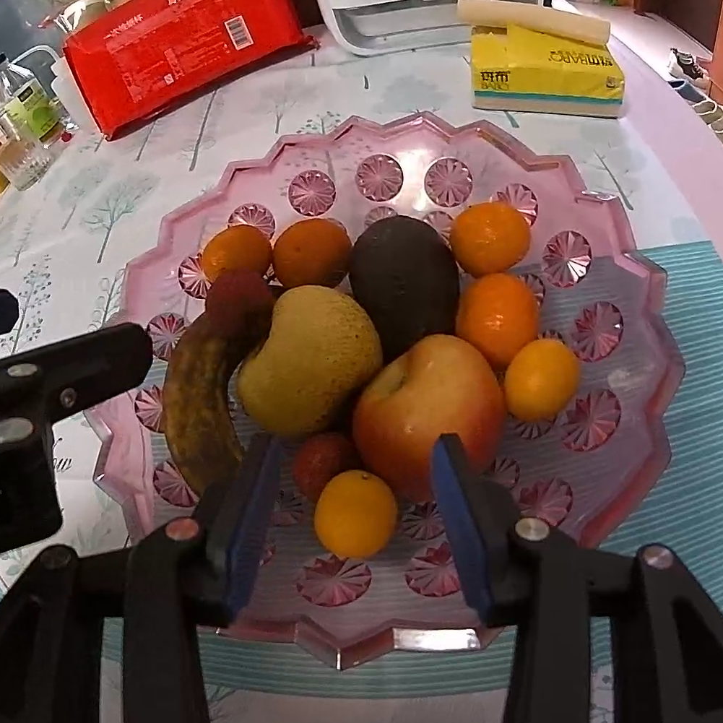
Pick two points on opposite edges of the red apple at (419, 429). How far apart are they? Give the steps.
True size ~ 6.2 cm
Opposite edges: (368, 469), (493, 373)
Size in the image = sqrt((493 - 368)**2 + (469 - 373)**2) = 158 px
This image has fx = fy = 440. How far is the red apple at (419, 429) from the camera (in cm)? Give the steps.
Depth = focal length * true size / size in the image = 440 * 6.2 / 158 = 17.3 cm
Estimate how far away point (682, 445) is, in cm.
18.0
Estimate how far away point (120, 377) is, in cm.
10.8
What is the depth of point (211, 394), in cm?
19.2
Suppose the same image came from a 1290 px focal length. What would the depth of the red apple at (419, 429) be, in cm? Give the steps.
Depth = focal length * true size / size in the image = 1290 * 6.2 / 158 = 50.6 cm
